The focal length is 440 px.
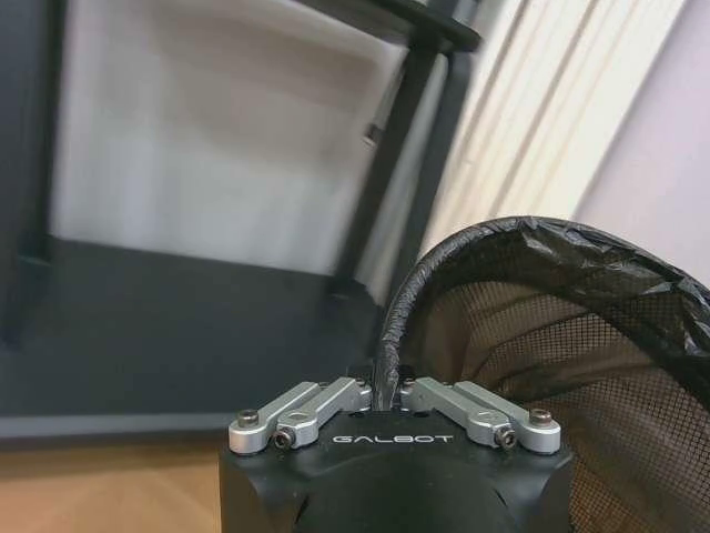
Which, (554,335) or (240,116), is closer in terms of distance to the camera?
(554,335)

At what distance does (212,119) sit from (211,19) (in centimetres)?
15.7

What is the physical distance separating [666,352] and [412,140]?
26.59 inches

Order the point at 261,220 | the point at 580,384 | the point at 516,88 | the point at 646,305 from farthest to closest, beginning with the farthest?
the point at 261,220 → the point at 516,88 → the point at 580,384 → the point at 646,305

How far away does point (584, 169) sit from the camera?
915 mm

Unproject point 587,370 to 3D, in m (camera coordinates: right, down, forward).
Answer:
(0.148, 0.061, 0.278)

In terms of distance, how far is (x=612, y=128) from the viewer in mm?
892

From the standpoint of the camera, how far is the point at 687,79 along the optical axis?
2.702 feet

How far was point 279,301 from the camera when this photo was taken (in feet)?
2.653

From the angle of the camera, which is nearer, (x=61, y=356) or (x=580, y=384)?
(x=580, y=384)

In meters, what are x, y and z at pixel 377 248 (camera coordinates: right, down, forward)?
(0.048, -0.059, 0.980)

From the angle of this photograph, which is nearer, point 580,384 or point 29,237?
point 580,384

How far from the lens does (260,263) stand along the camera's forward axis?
93.7 cm

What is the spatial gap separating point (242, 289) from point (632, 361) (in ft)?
2.148

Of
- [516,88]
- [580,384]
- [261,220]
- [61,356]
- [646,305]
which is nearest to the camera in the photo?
[646,305]

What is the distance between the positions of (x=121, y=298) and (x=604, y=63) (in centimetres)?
93.8

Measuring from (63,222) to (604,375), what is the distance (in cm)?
85.1

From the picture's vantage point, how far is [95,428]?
457 mm

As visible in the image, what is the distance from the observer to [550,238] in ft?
0.846

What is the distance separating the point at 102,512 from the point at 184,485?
0.087 metres

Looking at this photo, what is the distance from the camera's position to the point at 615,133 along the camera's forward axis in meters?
0.900

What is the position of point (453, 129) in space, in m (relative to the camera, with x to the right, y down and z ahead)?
(0.146, -0.218, 0.655)

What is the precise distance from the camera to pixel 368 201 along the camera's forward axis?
2.724 feet
